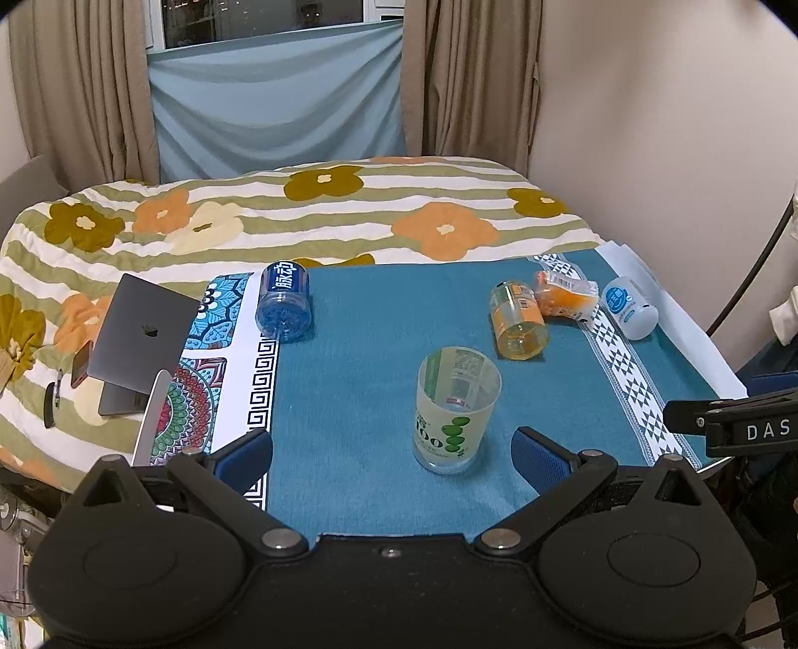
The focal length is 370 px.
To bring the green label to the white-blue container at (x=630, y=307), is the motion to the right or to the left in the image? right
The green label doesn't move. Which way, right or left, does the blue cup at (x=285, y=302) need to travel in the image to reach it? right
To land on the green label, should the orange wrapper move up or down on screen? down
